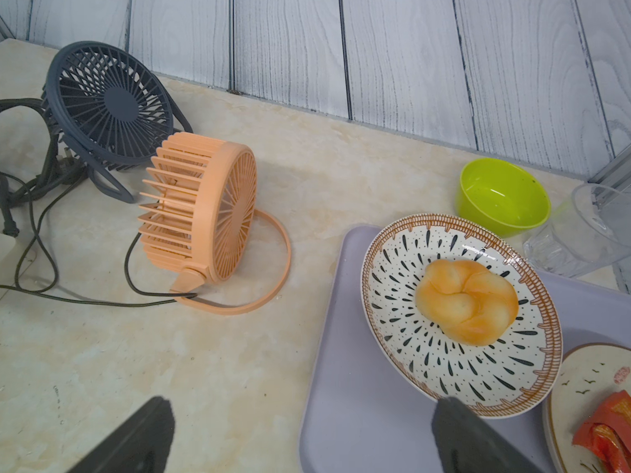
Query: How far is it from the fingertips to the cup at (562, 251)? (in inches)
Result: Something like 14.5 in.
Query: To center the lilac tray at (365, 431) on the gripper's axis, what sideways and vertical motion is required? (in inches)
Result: The alignment correction needed for the lilac tray at (365, 431) in the end effector's frame is 2.1 in to the right and 6.6 in down.
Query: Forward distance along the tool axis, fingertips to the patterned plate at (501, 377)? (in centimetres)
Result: 12.3 cm forward.
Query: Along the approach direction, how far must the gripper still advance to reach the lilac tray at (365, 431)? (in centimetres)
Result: Approximately 9.2 cm.
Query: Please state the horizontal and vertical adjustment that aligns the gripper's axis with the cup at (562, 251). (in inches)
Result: In the gripper's own frame, pointing the fingers straight at the cup at (562, 251) calls for a shift of 11.4 in to the right and 2.4 in down.
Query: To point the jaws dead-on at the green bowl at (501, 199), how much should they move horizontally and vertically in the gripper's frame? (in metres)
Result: Aligning the claw with the green bowl at (501, 199) in the gripper's frame takes 0.277 m to the right and 0.040 m down.
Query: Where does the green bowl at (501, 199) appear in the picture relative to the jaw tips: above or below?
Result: The green bowl at (501, 199) appears above the jaw tips in the picture.
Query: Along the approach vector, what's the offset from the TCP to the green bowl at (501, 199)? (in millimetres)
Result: That'd be 322 mm.
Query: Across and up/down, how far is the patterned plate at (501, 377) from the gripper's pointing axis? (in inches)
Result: The alignment correction needed for the patterned plate at (501, 377) in the end effector's frame is 7.3 in to the right and 5.4 in down.
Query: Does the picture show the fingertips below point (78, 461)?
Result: No.
